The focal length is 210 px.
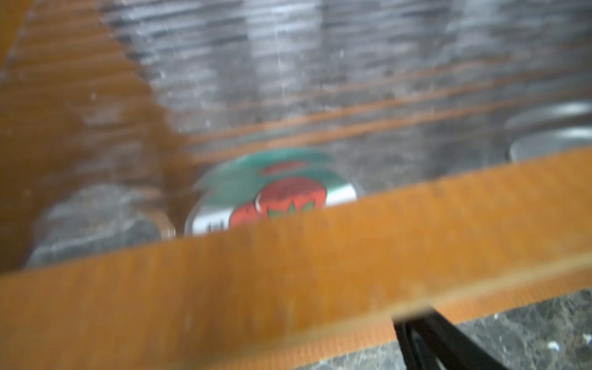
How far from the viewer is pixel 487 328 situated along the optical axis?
163 mm

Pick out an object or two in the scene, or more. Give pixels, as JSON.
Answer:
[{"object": "tomato jar", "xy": [275, 192]}]

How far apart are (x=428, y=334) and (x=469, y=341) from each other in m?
0.01

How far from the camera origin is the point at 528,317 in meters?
0.17

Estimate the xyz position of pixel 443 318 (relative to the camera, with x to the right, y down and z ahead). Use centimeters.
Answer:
(5.4, 4.6, 7.3)

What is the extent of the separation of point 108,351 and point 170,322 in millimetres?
16

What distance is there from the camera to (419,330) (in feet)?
0.26

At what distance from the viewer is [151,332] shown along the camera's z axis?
0.176 ft

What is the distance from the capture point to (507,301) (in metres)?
0.15

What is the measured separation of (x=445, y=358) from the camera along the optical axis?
0.218 ft

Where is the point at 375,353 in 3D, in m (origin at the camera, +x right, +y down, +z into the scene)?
(0.064, 0.124, 0.158)

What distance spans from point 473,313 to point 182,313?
0.20 meters

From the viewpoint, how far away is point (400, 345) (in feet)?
0.29

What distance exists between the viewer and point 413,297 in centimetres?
4.1
